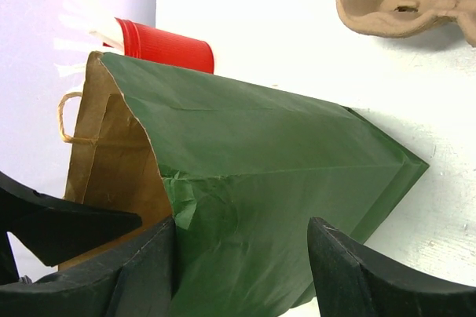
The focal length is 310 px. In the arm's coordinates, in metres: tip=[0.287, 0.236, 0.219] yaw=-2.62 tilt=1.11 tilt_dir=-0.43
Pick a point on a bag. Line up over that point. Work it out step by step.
Bag: pixel (248, 161)
Where the gripper would land: (243, 223)
Offset right in the image ≈ -0.004 m
Offset up in the image ≈ 0.030 m
Image right, in the arm's axes = (cos(yaw), sin(yaw)) = (cos(-2.62), sin(-2.62)) = (-0.867, -0.498)
Image up, in the arm's axes = (-sin(yaw), cos(yaw)) = (0.498, -0.867)
Move = offset right · image right + offset up · image up = -0.004 · (-0.867, -0.498) + 0.030 · (0.498, -0.867) = (0.018, -0.024) m
Goal = tip + move = (0.287, 0.236) + (0.018, -0.024) = (0.305, 0.212) m
Length of the move = √(0.018² + (-0.024)²) = 0.030 m
Lined up before moving (within 0.02 m)? 0.030 ≥ 0.02, so no
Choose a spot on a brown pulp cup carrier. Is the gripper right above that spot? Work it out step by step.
Brown pulp cup carrier: pixel (386, 16)
Where the gripper would land: (243, 223)
Offset right in the image ≈ -0.009 m (as if seen from straight overhead; perspective puts the point's pixel right of the landing spot)
Offset up in the image ≈ 0.154 m
Image right, in the arm's axes = (cos(yaw), sin(yaw)) = (cos(-2.62), sin(-2.62)) = (-0.867, -0.498)
Image up, in the arm's axes = (-sin(yaw), cos(yaw)) = (0.498, -0.867)
Move = offset right · image right + offset up · image up = -0.009 · (-0.867, -0.498) + 0.154 · (0.498, -0.867) = (0.084, -0.129) m
Goal = tip + move = (0.287, 0.236) + (0.084, -0.129) = (0.371, 0.107) m
Length of the move = √(0.084² + (-0.129)²) = 0.154 m
Lined up (within 0.02 m)? 0.154 ≥ 0.02, so no
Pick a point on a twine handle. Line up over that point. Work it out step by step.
Twine handle: pixel (67, 138)
Where the gripper would land: (243, 223)
Offset right in the image ≈ -0.119 m
Offset up in the image ≈ 0.046 m
Image right, in the arm's axes = (cos(yaw), sin(yaw)) = (cos(-2.62), sin(-2.62)) = (-0.867, -0.498)
Image up, in the arm's axes = (-sin(yaw), cos(yaw)) = (0.498, -0.867)
Move = offset right · image right + offset up · image up = -0.119 · (-0.867, -0.498) + 0.046 · (0.498, -0.867) = (0.126, 0.019) m
Goal = tip + move = (0.287, 0.236) + (0.126, 0.019) = (0.413, 0.255) m
Length of the move = √(0.126² + 0.019²) = 0.127 m
Lined up before moving (within 0.02 m)? 0.127 ≥ 0.02, so no
